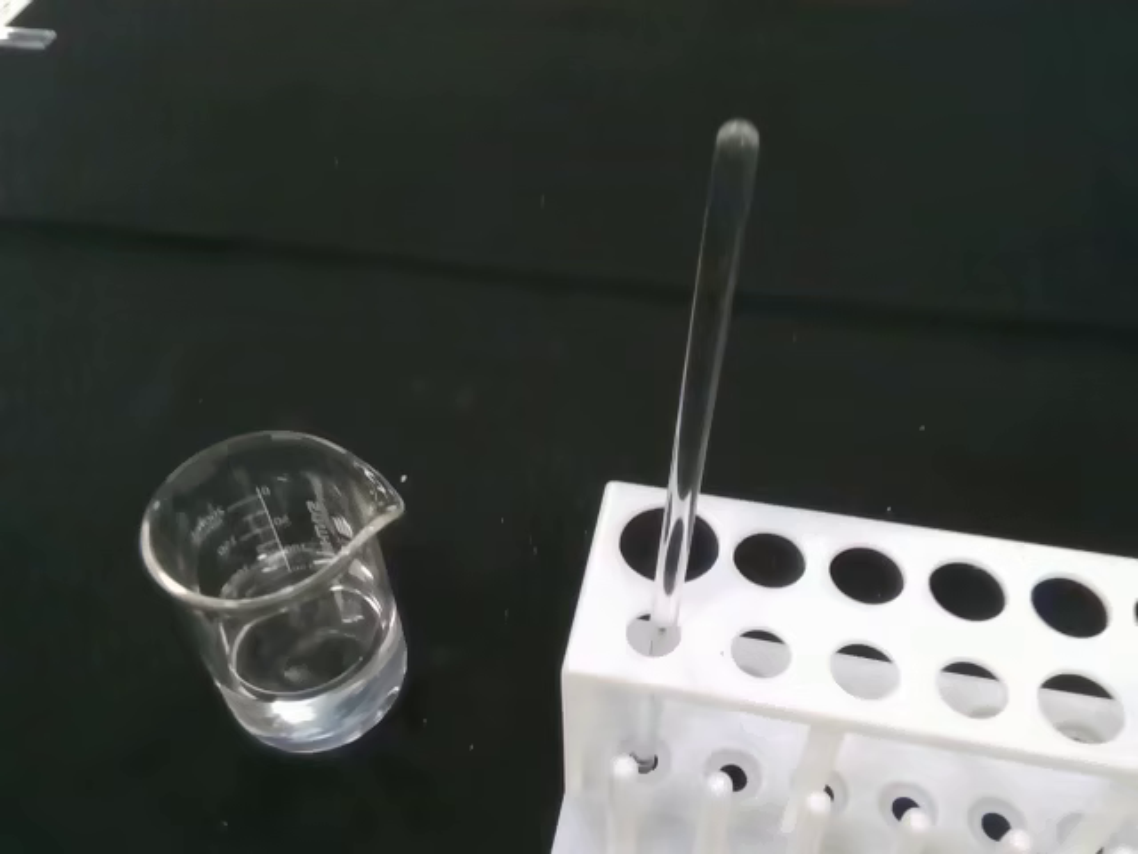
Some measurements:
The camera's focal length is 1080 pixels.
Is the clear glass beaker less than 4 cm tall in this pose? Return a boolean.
False

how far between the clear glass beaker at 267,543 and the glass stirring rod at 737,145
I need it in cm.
25.1

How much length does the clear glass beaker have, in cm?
11.1

